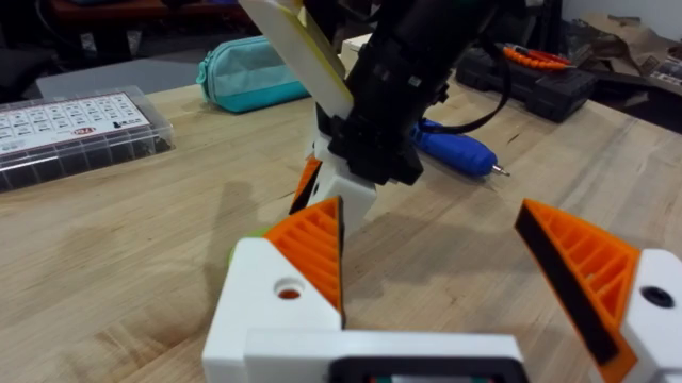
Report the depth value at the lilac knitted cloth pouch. I can't tell, because I don't see any lilac knitted cloth pouch.
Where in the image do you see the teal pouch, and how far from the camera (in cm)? (250, 72), 57.3cm
